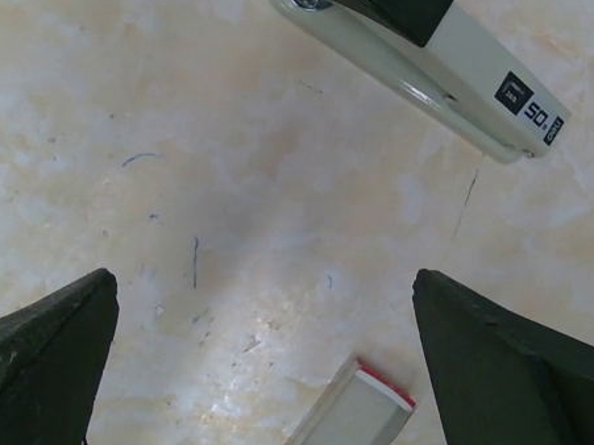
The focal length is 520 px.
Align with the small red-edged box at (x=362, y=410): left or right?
To reach the small red-edged box, the hand has to go right.
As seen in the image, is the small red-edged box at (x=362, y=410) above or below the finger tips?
The small red-edged box at (x=362, y=410) appears below the finger tips in the image.
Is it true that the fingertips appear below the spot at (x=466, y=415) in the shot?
No.
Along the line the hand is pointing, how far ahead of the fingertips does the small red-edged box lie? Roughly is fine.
To be level with the small red-edged box, the gripper must still advance 1 cm.
